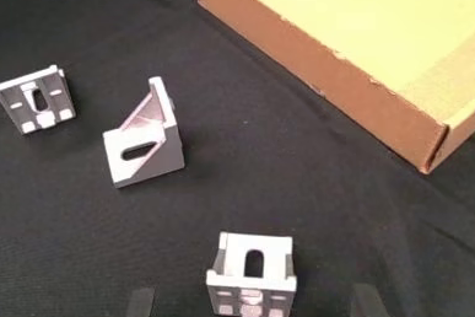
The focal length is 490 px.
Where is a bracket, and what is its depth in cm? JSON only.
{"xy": [37, 98], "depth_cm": 27.4}
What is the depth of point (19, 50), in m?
0.332
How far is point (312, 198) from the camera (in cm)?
25.5
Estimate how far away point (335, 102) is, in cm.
28.7
